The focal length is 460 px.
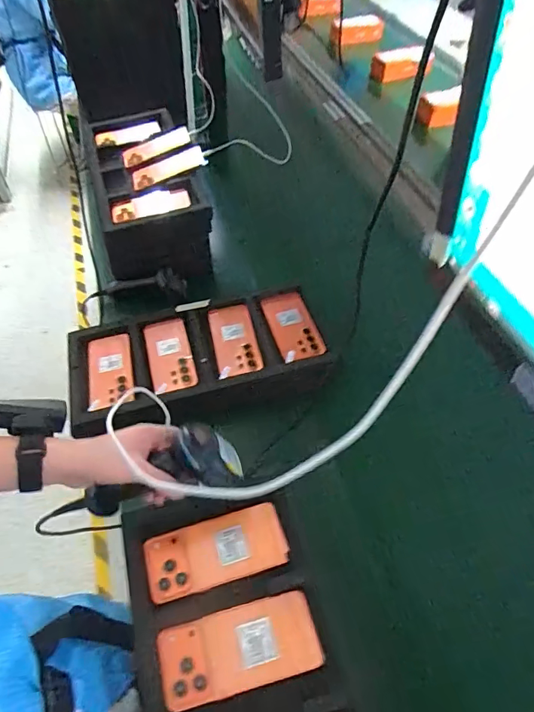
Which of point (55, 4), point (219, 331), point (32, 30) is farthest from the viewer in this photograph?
point (32, 30)

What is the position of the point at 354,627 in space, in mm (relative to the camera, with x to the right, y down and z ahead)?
(89, 281, 466)

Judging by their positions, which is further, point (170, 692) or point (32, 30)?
point (32, 30)

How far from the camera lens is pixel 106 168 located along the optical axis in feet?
3.640

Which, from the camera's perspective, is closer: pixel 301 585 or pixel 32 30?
pixel 301 585

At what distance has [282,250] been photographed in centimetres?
126.4

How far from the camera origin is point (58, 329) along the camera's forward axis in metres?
2.003

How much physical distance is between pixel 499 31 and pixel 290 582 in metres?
0.491

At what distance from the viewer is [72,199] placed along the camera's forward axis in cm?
251.0

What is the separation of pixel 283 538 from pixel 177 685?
0.603ft

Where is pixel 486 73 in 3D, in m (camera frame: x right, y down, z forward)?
(0.117, -0.151, 0.270)

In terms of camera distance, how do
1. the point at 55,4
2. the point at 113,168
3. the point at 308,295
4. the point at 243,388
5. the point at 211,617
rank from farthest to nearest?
the point at 55,4, the point at 308,295, the point at 113,168, the point at 243,388, the point at 211,617

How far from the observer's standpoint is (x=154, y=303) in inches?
39.31

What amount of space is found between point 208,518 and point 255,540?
0.210ft

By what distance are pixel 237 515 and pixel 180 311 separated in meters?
0.476

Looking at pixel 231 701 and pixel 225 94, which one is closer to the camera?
pixel 231 701

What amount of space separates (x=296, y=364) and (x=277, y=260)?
0.537m

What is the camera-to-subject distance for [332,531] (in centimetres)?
52.4

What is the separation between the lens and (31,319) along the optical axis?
2.021 m

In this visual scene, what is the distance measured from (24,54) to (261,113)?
1.815m

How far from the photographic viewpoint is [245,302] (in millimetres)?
927

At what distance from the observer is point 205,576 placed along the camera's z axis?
19.97 inches

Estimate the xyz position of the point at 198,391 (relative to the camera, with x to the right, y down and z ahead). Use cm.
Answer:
(-11.9, 6.3, 77.5)
